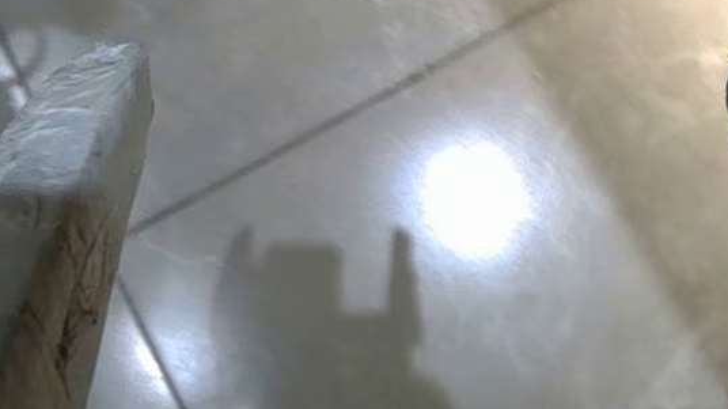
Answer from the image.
- point x=535, y=362 range from camera: 601 mm.
- point x=289, y=99 depth estimate: 614 mm.
- sensor-to-point x=466, y=336 distance: 604 mm.
- point x=700, y=84 depth (from camera): 601 mm.
